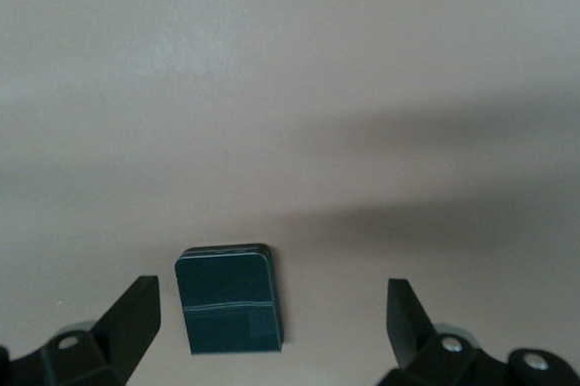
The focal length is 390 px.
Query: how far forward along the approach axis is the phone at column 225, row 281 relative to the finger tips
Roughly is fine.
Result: 0.12 m
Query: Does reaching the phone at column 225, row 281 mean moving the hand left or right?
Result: Left
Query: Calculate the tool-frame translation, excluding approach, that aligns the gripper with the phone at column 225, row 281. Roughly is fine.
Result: Left by 0.05 m / down by 0.05 m
